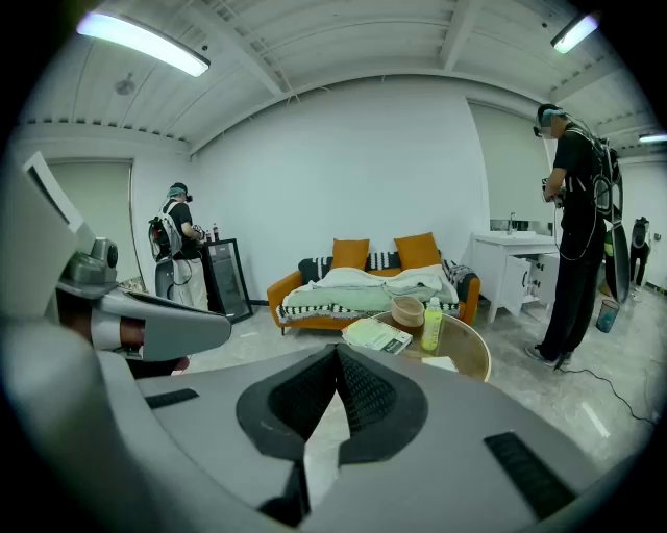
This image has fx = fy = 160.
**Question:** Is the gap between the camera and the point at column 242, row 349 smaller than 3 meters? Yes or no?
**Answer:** Yes

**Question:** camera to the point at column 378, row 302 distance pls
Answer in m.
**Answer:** About 1.096 meters from the camera.

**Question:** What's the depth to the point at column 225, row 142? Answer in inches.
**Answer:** The camera is 69.5 inches from the point at column 225, row 142.

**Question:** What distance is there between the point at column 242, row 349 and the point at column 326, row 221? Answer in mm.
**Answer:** Just about 1602 millimeters.

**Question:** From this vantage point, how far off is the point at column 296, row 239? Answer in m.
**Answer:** About 1.833 meters.

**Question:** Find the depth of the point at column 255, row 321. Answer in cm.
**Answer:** 181.8 centimeters, roughly.

